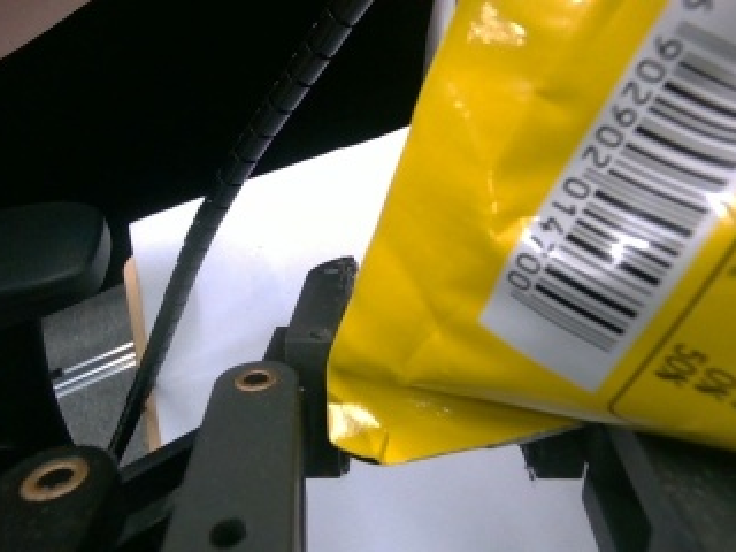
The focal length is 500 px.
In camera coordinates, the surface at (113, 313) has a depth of 1.377 m.
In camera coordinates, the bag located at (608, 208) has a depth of 0.050 m.
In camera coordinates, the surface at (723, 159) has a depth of 0.045 m.
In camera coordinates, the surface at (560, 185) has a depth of 0.052 m.
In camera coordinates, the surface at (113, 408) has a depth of 1.159 m.
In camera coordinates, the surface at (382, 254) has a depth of 0.066 m.
